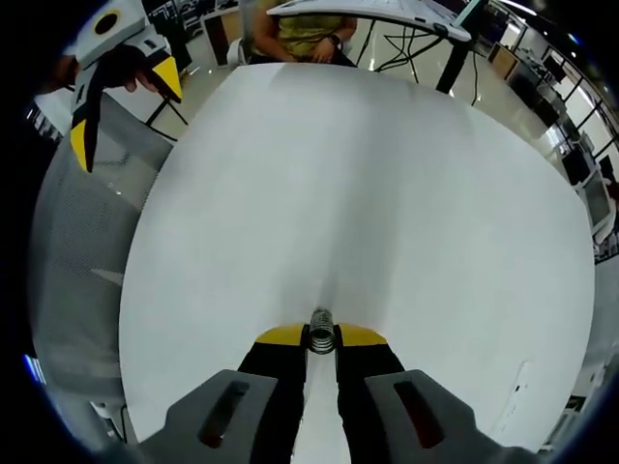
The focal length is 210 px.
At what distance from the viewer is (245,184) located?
20.3 centimetres

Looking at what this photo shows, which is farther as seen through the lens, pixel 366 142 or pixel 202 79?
pixel 202 79

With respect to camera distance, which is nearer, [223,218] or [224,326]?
[224,326]

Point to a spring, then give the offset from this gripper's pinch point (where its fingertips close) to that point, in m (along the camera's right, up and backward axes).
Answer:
[321, 332], offset (-0.002, 0.008, 0.019)

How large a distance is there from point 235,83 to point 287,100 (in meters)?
0.128

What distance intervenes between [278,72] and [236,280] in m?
0.342

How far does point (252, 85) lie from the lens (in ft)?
0.844

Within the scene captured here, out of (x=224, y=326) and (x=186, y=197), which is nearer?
(x=224, y=326)

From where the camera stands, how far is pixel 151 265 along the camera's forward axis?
0.586ft

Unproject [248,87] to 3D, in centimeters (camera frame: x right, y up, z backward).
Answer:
(-11.5, 24.5, -25.6)

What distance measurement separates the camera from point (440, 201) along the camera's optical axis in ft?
0.646

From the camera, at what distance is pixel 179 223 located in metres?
0.192

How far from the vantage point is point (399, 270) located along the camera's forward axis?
17.8cm

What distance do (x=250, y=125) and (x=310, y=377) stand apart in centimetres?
29.3

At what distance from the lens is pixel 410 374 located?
0.177 ft

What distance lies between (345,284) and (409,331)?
77mm

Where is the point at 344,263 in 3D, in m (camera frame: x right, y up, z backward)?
(0.024, -0.024, -0.180)

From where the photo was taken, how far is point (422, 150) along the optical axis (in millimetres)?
216
